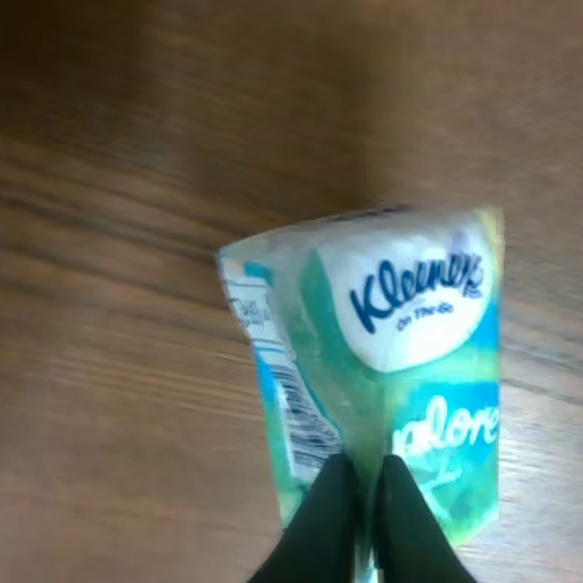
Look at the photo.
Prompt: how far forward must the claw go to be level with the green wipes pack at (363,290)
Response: 10 millimetres

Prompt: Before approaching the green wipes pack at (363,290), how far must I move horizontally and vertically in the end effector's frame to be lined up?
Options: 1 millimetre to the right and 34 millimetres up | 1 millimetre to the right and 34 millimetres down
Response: 1 millimetre to the right and 34 millimetres up

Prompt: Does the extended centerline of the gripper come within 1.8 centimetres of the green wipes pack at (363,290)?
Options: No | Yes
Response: No

